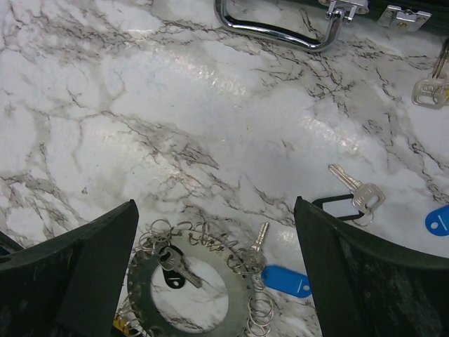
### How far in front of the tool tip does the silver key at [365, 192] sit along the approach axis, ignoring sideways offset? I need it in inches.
2.2 inches

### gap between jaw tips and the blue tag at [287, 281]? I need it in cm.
15.0 centimetres

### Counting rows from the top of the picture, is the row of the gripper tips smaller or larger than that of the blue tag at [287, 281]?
smaller

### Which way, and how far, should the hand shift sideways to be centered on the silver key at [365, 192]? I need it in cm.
right: 12.6 centimetres

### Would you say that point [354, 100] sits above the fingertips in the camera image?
yes

